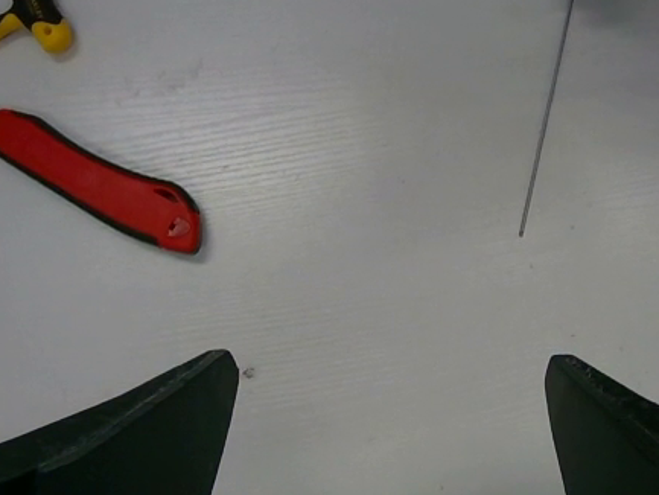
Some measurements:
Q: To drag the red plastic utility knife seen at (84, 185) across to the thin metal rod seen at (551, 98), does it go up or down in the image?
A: up
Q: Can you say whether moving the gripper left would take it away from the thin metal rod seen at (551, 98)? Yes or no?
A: yes
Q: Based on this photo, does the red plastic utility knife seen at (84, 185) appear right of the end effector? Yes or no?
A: no
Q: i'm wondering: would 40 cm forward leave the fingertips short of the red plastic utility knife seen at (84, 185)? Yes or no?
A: no
